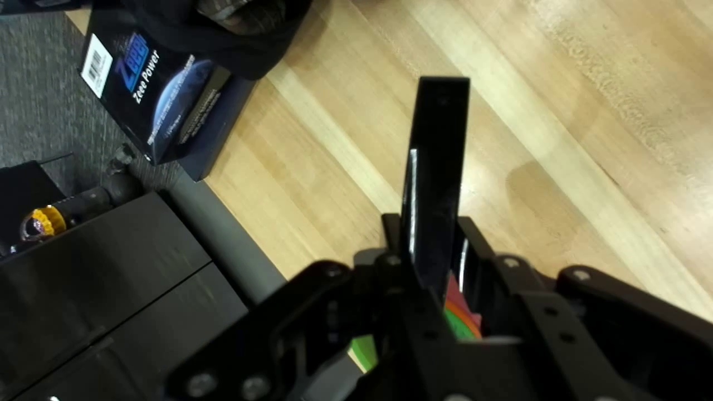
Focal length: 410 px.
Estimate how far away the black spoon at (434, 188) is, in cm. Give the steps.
Real size: about 2.1 cm
Edge pixels: (404, 185), (460, 192)
Size in pixels = sqrt((460 - 404)^2 + (192 - 185)^2) = 56 px
Depth = focal length * real size / size in pixels = 410 * 2.1 / 56 = 15.4 cm
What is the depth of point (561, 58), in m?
0.246
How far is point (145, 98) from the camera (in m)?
0.380
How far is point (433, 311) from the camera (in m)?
0.095
